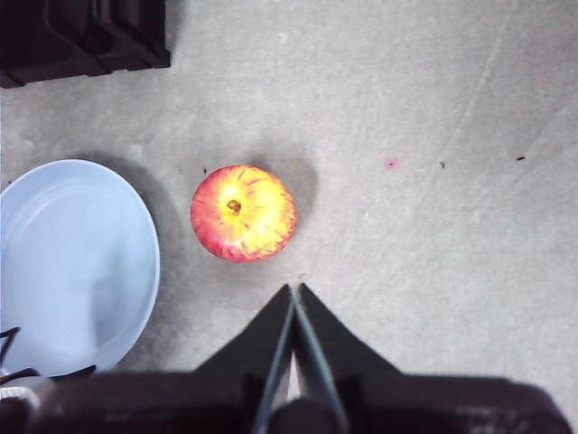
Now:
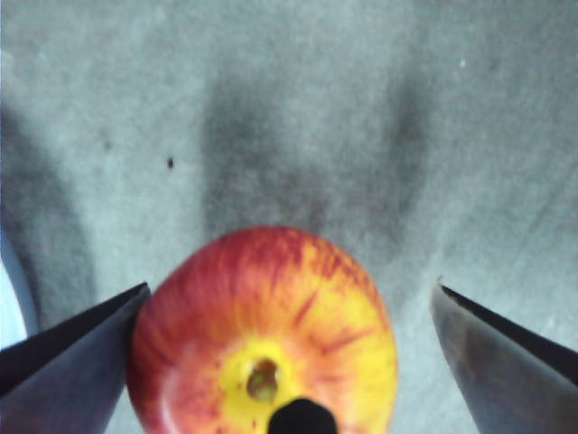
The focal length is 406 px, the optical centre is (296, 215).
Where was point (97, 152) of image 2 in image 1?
[177, 174]
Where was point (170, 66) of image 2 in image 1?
[200, 133]
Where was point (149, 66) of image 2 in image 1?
[192, 135]
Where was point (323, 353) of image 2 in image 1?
[249, 187]
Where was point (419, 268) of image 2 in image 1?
[315, 186]
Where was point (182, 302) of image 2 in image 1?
[204, 184]
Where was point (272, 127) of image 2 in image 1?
[241, 144]
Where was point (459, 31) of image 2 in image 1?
[302, 88]
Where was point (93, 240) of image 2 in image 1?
[178, 212]
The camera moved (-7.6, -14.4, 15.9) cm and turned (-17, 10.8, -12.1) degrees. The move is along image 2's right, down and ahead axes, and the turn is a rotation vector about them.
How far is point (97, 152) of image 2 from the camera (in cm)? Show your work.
In image 1: (177, 174)
Lens distortion: small
Corrected for the turn = (177, 174) rotated by (17, -10.8, 12.1) degrees = (100, -2)
Shift in y = -2 - 152 = -154 px
Pixels from centre = -2 - 215 = -217 px
Depth = (focal length · move down - pixels from centre · move ahead) / shift = (406 · (-14.4) - (-217) · 15.9) / (-154) = (-5846.4 - (-3450.3)) / (-154) = -2396.1 / (-154) = 15.6 cm
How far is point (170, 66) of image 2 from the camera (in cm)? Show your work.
In image 1: (200, 133)
Lens distortion: small
Corrected for the turn = (200, 133) rotated by (17, -10.8, 12.1) degrees = (134, -47)
Shift in y = -47 - 66 = -113 px
Pixels from centre = -47 - 215 = -262 px
Depth = (focal length · move down - pixels from centre · move ahead) / shift = (406 · (-14.4) - (-262) · 15.9) / (-113) = (-5846.4 - (-4165.8)) / (-113) = -1680.6 / (-113) = 14.9 cm
